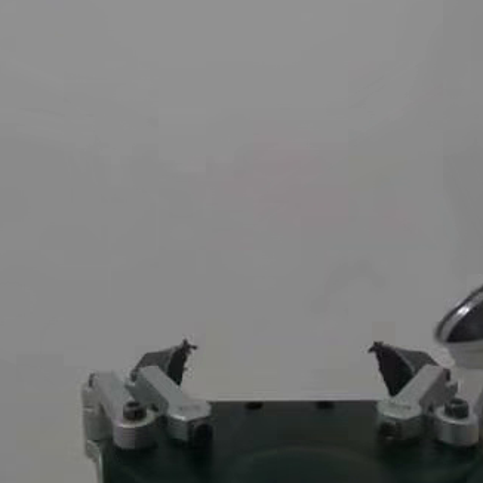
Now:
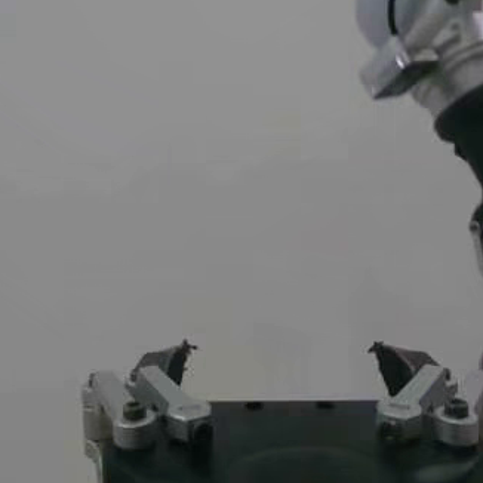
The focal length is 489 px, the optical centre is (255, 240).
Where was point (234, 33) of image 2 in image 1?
[206, 4]
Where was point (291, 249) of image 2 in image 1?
[259, 222]
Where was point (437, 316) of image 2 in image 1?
[402, 290]
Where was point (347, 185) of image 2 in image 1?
[317, 160]
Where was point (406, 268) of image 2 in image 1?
[373, 243]
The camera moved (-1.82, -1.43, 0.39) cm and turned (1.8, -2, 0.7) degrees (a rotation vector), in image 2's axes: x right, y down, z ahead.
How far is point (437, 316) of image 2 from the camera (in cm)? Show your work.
In image 1: (402, 290)
Lens distortion: small
Corrected for the turn = (402, 290) rotated by (-1.8, 2, -0.7) degrees = (422, 304)
Shift in x = 422 - 437 = -15 px
Pixels from centre = 422 - 255 = 167 px
Depth = (focal length * move right - pixels from centre * move ahead) / shift = (489 * (-1.82) - 167 * 0.39) / (-15) = (-889.98 - 65.13) / (-15) = -955.11 / (-15) = 63.7 cm
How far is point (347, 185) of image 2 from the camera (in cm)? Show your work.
In image 1: (317, 160)
Lens distortion: small
Corrected for the turn = (317, 160) rotated by (-1.8, 2, -0.7) degrees = (333, 174)
Shift in x = 333 - 347 = -14 px
Pixels from centre = 333 - 255 = 78 px
Depth = (focal length * move right - pixels from centre * move ahead) / shift = (489 * (-1.82) - 78 * 0.39) / (-14) = (-889.98 - 30.42) / (-14) = -920.4 / (-14) = 65.7 cm
